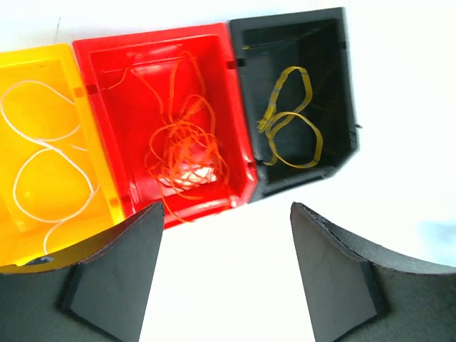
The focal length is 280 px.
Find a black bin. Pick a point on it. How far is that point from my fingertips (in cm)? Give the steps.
Where the fingertips would meet: pixel (226, 207), depth ~ 14.9 cm
Black bin: pixel (306, 39), depth ~ 30.4 cm
Ahead = object depth - fingertip depth = 30.4 - 14.9 = 15.5 cm
Right of the fingertips ~ 8.6 cm
Down from the fingertips ~ -16.6 cm
Straight-line distance = sqrt(ahead**2 + right**2 + down**2) = sqrt(15.5**2 + 8.6**2 + (-16.6)**2) = 24.3 cm
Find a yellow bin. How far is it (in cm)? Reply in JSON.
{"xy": [59, 199], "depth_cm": 28.0}
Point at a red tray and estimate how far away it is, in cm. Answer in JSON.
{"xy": [125, 107], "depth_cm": 27.9}
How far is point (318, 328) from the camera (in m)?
0.106
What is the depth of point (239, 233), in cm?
35.6
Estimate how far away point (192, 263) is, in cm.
34.3
